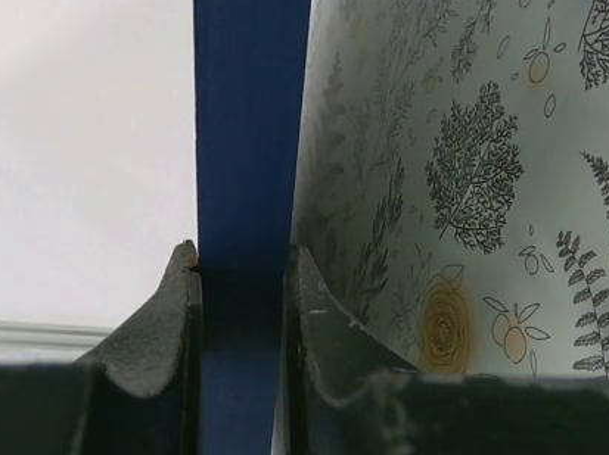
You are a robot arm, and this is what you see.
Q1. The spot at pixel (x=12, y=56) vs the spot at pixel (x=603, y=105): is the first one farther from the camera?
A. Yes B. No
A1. A. Yes

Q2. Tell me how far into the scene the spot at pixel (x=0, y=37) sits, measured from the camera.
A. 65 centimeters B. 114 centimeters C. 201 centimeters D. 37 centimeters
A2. A. 65 centimeters

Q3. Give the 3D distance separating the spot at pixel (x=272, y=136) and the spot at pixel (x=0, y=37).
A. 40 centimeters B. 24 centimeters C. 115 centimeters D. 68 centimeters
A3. D. 68 centimeters

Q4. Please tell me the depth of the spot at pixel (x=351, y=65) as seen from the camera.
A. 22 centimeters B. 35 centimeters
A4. B. 35 centimeters

